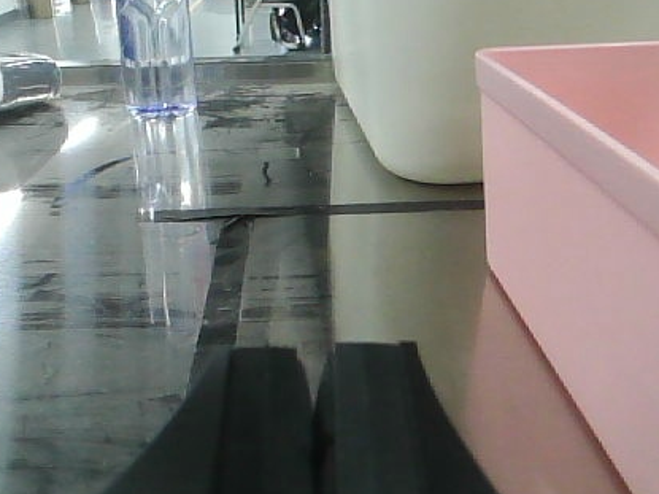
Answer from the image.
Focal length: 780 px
Question: Report the depth value at the point at (246, 405). I need it in meters. Tell me briefly.
Answer: Estimated at 0.097m.

Question: How far into the scene is the shelf at (64, 313), counting from the camera? I need it in meters. Tell me briefly.
Answer: The camera is 0.335m from the shelf at (64, 313).

Question: Depth of the point at (639, 301) from the viewer? I need it in meters. Tell me briefly.
Answer: The point at (639, 301) sits about 0.208m away.

Question: What distance separates the shelf at (64, 313) from the point at (639, 301)? I need it in meters. Tell me briefly.
Answer: Roughly 0.232m.

Question: Check whether the point at (637, 415) lies at a greater depth than the point at (464, 172). (yes/no)
Answer: No.

Question: Which sits in front relative to the camera, the point at (593, 92) or the point at (650, 370)? Tell me briefly.
Answer: The point at (650, 370) is the nearer one.

